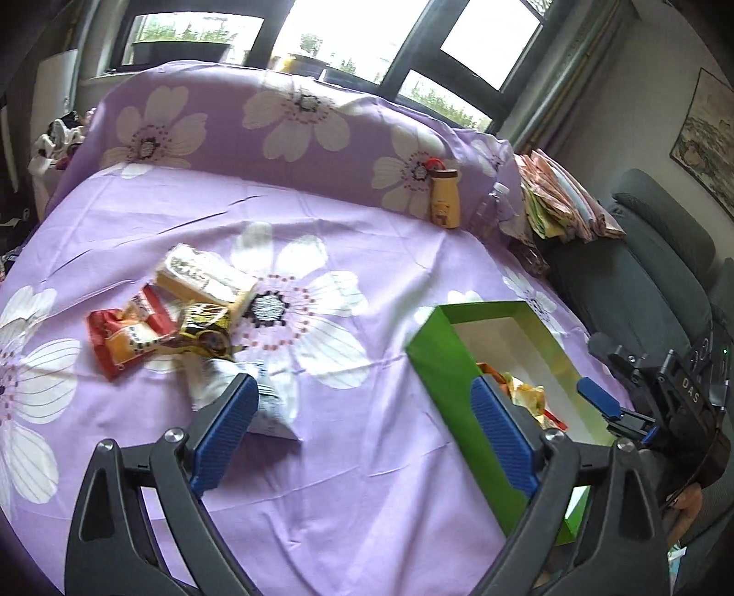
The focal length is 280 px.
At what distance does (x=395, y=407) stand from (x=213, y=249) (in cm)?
26.2

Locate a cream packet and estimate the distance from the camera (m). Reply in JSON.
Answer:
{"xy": [207, 275], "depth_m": 0.244}

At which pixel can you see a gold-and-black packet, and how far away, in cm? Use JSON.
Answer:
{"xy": [207, 330], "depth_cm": 17.4}

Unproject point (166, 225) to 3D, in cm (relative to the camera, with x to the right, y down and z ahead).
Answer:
(-24.8, -9.2, 27.4)

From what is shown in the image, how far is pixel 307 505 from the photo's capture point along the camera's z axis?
0.519 feet

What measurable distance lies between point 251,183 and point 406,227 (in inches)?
11.74

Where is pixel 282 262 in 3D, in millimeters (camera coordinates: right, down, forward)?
(-102, -46, 326)

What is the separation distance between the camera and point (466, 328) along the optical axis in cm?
33.9

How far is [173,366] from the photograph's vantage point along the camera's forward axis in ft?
0.613

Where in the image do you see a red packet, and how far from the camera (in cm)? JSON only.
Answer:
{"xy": [129, 335], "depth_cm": 16.5}

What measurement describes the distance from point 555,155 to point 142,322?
1.677m

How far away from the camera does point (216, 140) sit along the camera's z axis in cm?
40.4

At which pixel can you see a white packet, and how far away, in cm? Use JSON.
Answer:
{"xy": [272, 415], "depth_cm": 17.2}

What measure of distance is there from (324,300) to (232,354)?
135 mm

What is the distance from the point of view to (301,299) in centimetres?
30.2

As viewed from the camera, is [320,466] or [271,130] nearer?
[320,466]

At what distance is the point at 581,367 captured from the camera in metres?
0.498

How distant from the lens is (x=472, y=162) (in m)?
0.632

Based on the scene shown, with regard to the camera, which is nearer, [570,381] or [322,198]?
[570,381]

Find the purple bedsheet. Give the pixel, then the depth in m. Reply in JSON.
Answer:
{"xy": [367, 482], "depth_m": 0.188}

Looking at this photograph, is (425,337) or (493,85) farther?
(493,85)

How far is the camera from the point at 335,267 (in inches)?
14.16
